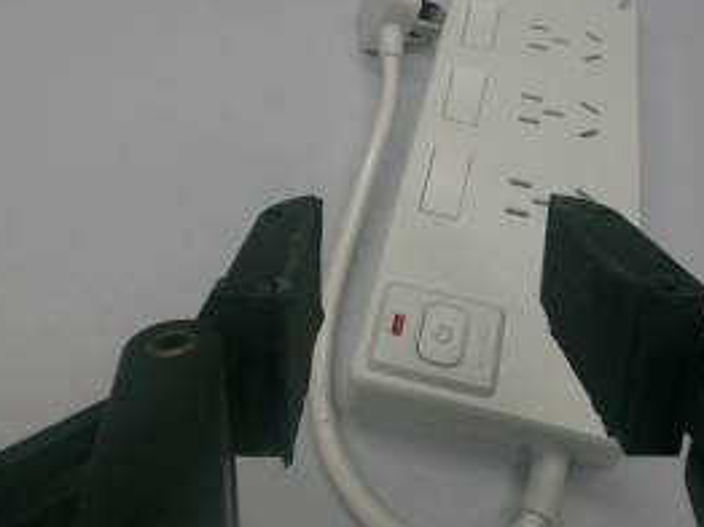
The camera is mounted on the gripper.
Q1. The power button near [439, 334]: how wide?
A1. About 1.3 centimetres.

Q2. How much does the power button near [439, 334] measure along its longest side?
A2. About 1.8 centimetres.

Q3. Seen from the camera, which is farther off, the power strip near [509, 138] or the power button near [439, 334]?
A3. The power strip.

